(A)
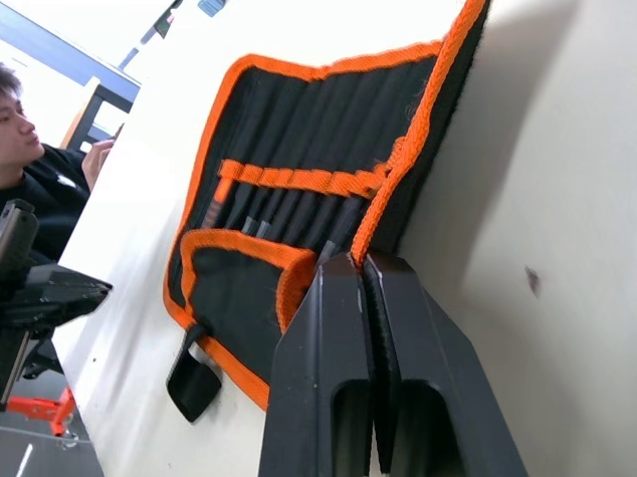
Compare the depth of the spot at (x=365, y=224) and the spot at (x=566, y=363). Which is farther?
the spot at (x=365, y=224)
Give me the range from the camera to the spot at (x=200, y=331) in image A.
approximately 0.188 metres
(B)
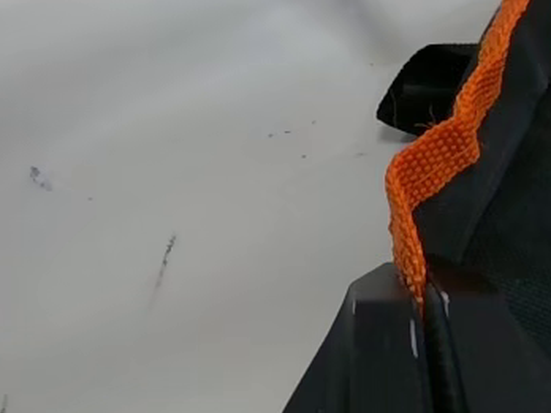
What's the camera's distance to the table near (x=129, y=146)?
approximately 0.177 metres
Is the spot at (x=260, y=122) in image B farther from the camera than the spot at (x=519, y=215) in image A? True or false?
true
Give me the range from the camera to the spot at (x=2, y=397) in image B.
approximately 0.133 metres
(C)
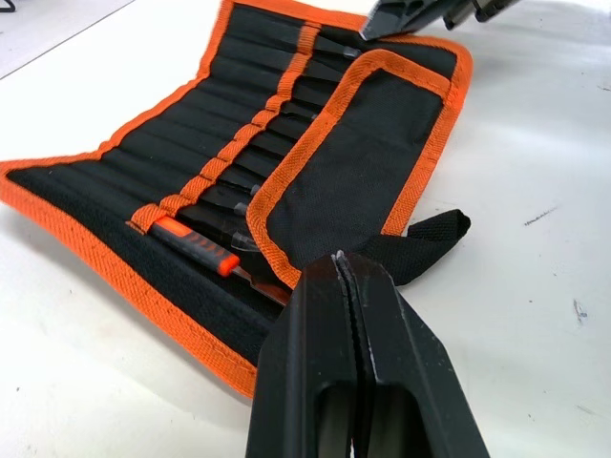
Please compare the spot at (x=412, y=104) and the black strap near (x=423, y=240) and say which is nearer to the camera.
the black strap near (x=423, y=240)
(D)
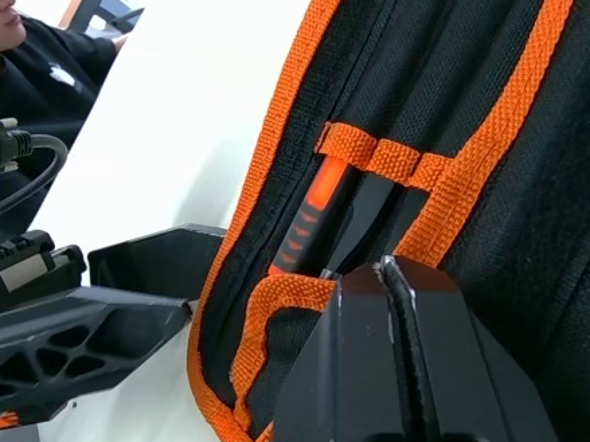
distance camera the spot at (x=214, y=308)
approximately 0.170 metres
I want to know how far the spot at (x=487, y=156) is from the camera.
approximately 0.106 metres
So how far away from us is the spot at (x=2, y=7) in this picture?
approximately 0.886 metres
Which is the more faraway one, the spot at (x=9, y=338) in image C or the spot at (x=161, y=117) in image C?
the spot at (x=161, y=117) in image C
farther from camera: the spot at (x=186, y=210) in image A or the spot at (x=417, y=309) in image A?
the spot at (x=186, y=210) in image A
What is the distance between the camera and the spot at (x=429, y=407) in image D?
approximately 0.059 metres
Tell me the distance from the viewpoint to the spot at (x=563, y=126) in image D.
approximately 0.092 metres
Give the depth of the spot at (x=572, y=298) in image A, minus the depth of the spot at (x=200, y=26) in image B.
-0.120 metres
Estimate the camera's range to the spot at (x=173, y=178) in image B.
approximately 0.166 metres
